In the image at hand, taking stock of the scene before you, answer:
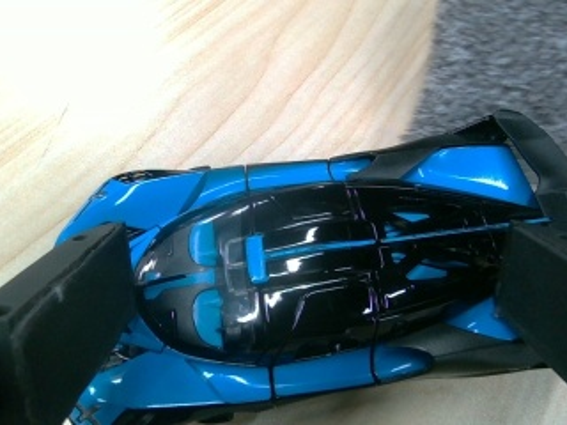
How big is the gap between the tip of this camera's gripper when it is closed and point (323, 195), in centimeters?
1.9

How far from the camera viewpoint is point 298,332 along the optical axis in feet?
0.29

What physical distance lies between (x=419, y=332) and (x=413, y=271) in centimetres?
1.4

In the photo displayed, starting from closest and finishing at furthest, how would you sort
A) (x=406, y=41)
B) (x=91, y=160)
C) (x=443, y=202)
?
(x=443, y=202) → (x=91, y=160) → (x=406, y=41)

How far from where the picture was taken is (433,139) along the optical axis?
114 mm

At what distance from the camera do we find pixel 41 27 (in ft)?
0.54

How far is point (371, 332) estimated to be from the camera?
0.09 meters

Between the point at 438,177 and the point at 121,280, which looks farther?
the point at 438,177

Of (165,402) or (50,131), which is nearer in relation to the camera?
(165,402)

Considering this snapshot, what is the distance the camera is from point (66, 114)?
146 millimetres

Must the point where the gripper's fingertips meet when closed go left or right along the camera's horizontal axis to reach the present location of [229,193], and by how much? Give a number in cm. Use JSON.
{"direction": "left", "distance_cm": 2.3}

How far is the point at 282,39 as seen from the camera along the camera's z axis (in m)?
0.17

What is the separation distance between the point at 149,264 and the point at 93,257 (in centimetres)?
2.8

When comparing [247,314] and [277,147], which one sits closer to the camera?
[247,314]

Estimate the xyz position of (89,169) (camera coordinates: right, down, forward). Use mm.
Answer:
(-70, -16, 136)

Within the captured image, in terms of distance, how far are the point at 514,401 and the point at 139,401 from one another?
0.10 m

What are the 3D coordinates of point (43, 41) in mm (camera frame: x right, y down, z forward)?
(-103, -73, 161)

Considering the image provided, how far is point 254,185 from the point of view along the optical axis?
109mm

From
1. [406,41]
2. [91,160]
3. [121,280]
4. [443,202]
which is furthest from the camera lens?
[406,41]

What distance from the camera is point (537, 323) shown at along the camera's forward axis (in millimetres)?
75

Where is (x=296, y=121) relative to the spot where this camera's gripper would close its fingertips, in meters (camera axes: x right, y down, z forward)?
(-0.002, -0.043, 0.035)

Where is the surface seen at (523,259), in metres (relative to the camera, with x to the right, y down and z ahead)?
(0.048, 0.009, 0.078)

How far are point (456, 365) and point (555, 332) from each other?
2.7 cm

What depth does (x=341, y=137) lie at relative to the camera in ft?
0.48

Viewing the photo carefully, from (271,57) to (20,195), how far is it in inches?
4.30

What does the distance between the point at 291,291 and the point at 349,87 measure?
0.329ft

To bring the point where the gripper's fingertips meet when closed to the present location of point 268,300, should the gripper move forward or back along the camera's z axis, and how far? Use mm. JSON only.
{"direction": "back", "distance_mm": 26}
